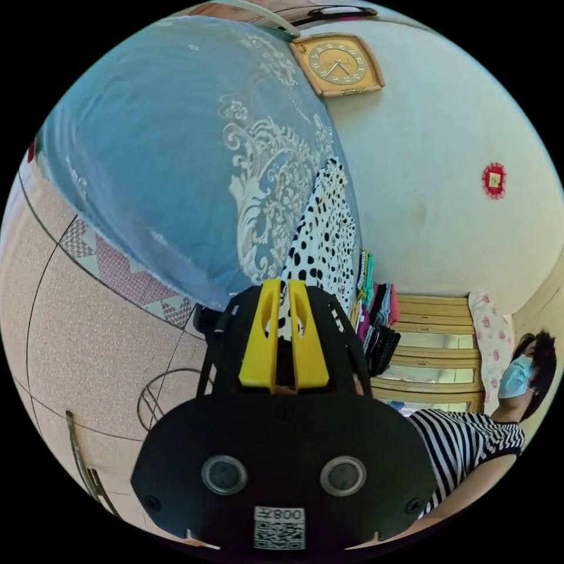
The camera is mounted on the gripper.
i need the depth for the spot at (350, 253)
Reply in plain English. The distance between the lens and the spot at (350, 253) is 36.4 in.
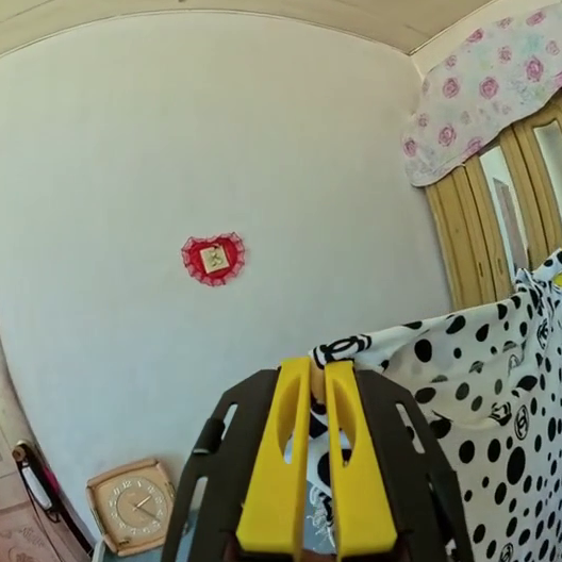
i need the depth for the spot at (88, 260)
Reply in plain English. The distance between the lens and the spot at (88, 260) is 53.7 in.
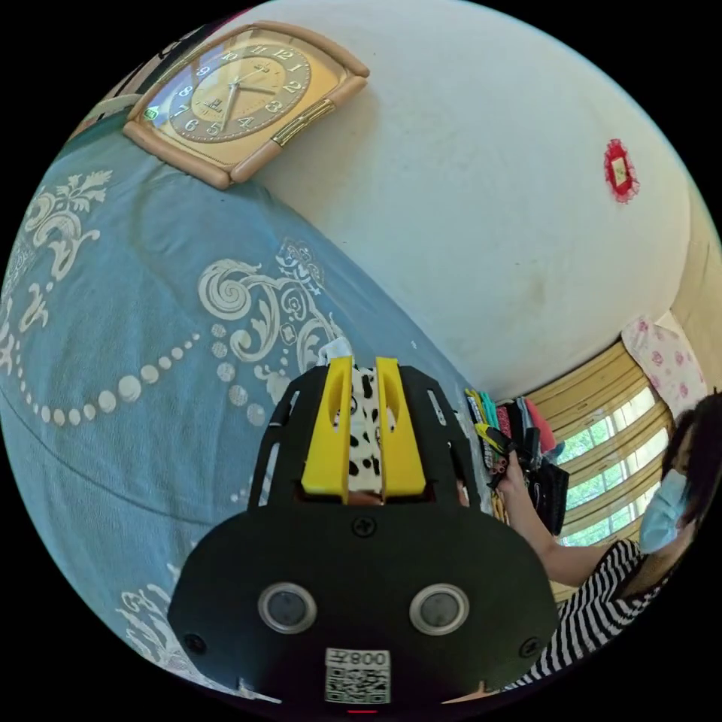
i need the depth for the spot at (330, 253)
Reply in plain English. The distance between the lens and the spot at (330, 253) is 20.0 in.
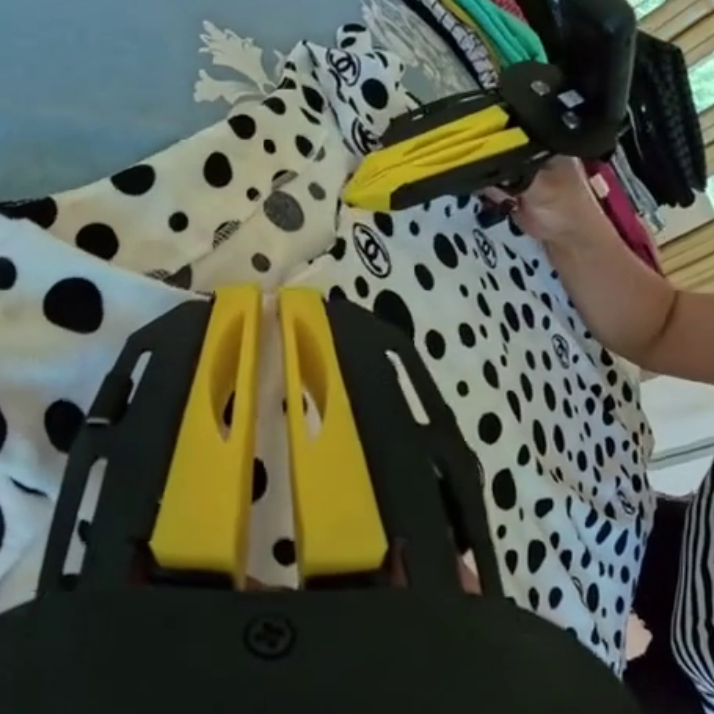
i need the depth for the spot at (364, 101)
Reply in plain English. The distance between the lens and the spot at (364, 101) is 14.9 in.
